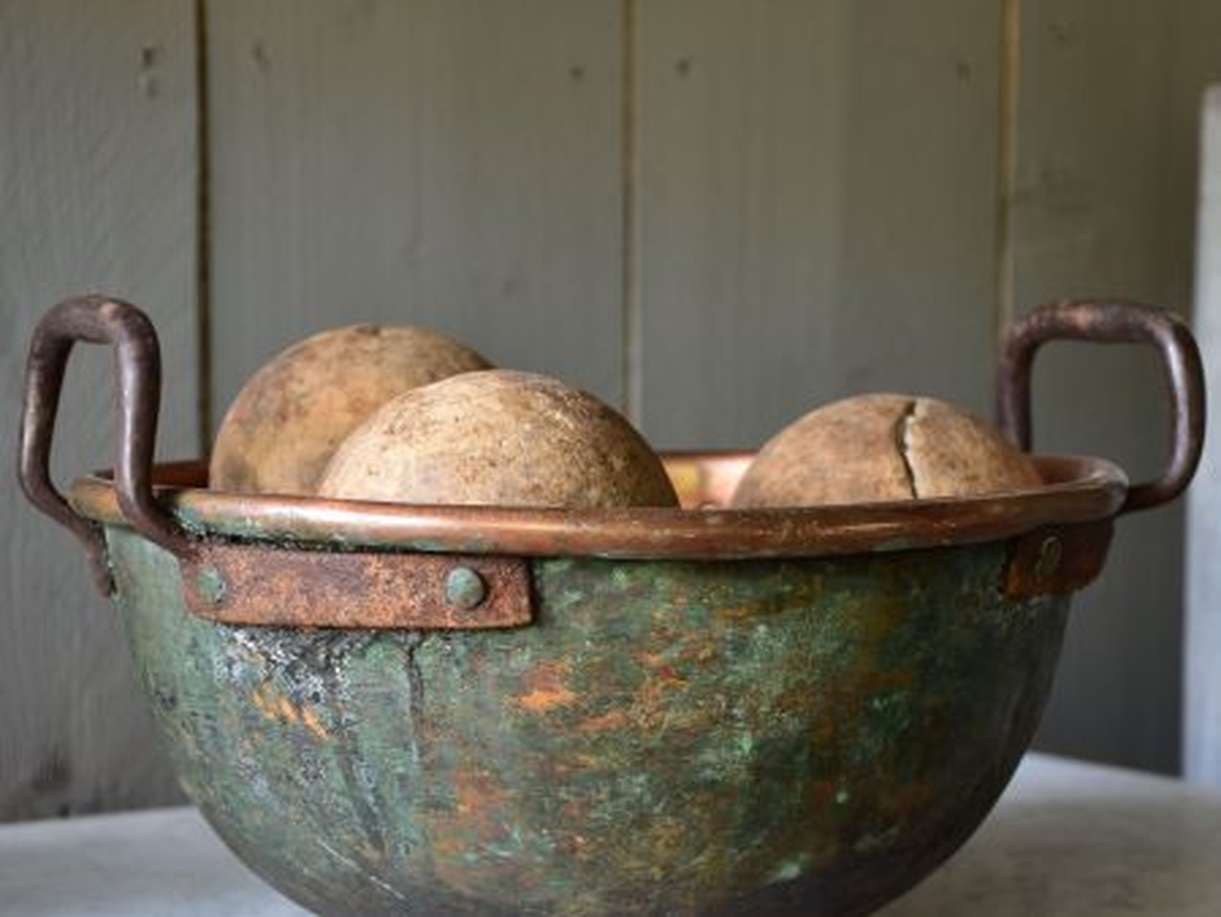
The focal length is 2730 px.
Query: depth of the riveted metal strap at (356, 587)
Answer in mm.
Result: 887 mm
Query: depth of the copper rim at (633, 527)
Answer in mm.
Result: 863 mm
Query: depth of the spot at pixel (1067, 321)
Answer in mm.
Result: 1175 mm
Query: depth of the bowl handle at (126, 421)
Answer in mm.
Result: 917 mm
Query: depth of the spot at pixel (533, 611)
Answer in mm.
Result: 877 mm
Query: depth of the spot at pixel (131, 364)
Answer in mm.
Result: 927 mm
